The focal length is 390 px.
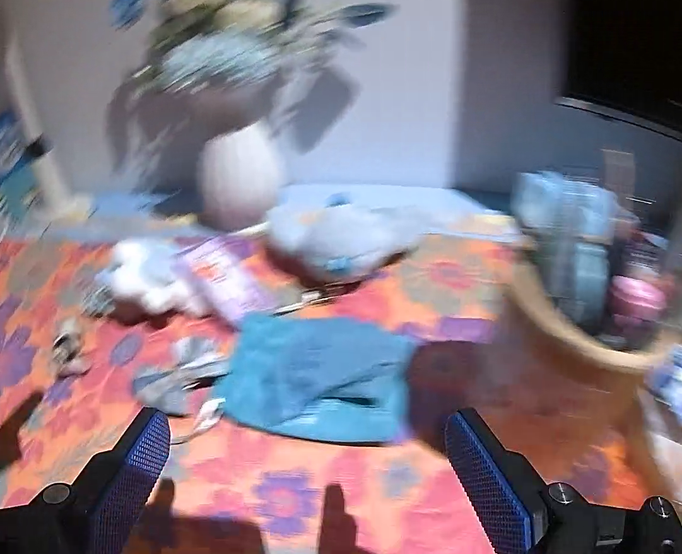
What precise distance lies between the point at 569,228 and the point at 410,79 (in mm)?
358

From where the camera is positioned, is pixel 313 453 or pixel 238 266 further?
pixel 238 266

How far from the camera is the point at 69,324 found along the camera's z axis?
27.8cm

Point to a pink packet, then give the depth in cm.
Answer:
(225, 276), 30.0 cm

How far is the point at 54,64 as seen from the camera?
412 mm

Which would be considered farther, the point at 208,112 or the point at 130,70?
the point at 130,70

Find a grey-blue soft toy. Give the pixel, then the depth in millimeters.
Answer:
(332, 238), 306 millimeters

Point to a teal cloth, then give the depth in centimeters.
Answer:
(320, 377), 23.8 centimeters

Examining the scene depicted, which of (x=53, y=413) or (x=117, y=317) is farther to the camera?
(x=117, y=317)

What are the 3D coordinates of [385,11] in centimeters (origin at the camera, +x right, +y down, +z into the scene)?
(5.3, -28.2, 34.0)

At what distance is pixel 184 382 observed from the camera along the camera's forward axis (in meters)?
0.242

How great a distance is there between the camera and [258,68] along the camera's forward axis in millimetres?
306

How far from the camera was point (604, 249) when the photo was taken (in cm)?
15.1

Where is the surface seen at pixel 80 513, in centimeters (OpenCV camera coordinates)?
(-5.2, 4.8, 5.5)

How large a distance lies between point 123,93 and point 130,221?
198 mm

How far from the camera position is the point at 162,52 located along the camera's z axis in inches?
13.99

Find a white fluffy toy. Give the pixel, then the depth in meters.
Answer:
[149, 276], 0.278 meters

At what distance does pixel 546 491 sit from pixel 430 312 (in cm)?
24.5

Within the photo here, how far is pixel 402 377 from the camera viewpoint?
0.822ft

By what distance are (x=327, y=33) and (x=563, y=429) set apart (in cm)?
42.3

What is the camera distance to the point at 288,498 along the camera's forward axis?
0.639ft
